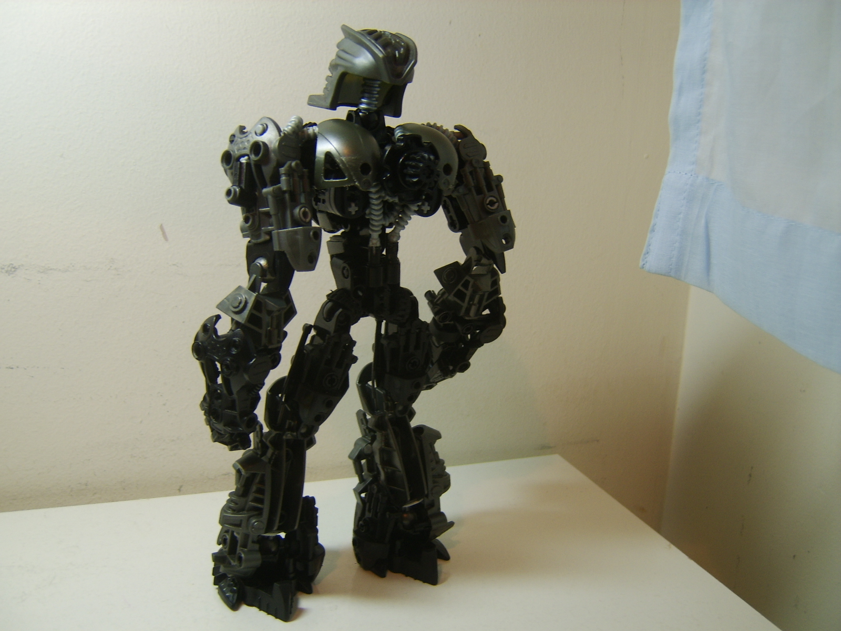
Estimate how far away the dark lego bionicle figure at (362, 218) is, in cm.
35.8
